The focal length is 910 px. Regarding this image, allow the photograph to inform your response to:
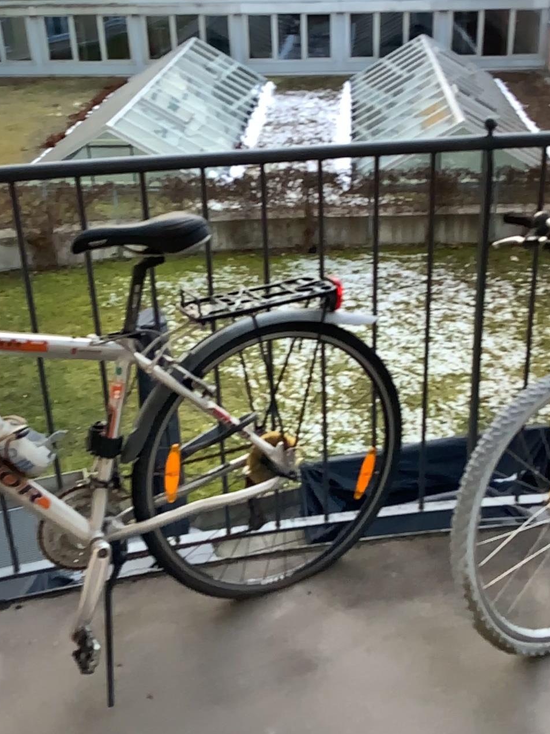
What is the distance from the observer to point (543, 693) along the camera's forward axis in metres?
1.89

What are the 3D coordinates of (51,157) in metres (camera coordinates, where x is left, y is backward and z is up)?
(0.45, -1.86, 0.43)

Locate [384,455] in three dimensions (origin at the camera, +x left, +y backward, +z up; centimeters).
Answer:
(-27, -225, -22)

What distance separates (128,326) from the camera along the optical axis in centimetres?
189

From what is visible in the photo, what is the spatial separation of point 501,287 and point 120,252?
936 millimetres

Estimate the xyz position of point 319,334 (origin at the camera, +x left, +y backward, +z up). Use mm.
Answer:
(-100, -2057, 73)

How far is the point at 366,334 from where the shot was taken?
2.12m

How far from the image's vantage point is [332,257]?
206 cm

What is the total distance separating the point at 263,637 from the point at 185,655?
0.17 metres

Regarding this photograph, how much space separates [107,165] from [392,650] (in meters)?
1.20

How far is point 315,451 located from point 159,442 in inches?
16.5

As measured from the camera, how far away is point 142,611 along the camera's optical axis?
7.10 feet

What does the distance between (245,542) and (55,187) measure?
0.99 meters

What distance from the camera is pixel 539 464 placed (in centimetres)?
191

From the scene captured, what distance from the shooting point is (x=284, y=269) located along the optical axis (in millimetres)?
2072

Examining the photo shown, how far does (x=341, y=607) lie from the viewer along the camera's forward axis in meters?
2.14

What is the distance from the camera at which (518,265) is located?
2.22 m
